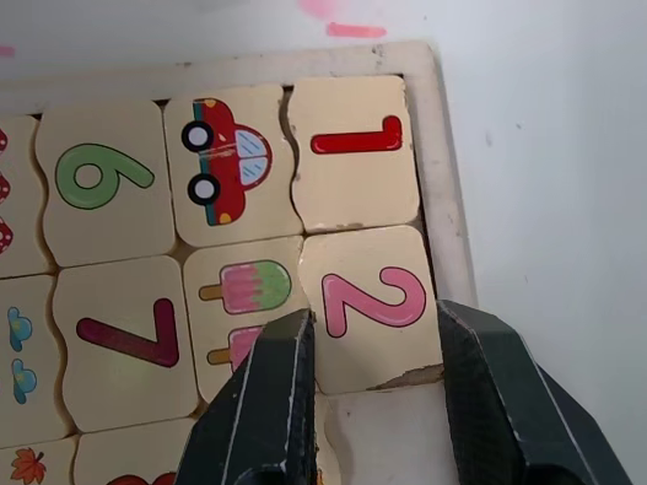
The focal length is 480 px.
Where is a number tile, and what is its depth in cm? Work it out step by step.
Pixel: (366, 279)
Edges: (358, 231), (381, 386)
Apparent size = √((381 - 358)² + (386 - 231)²) = 157 px
True size ≈ 3.5 cm
Distance from the camera = focal length · true size / apparent size = 480 · 3.5 / 157 = 10.7 cm
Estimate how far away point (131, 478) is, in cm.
10.3
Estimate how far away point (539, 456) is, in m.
0.060
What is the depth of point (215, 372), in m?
0.105
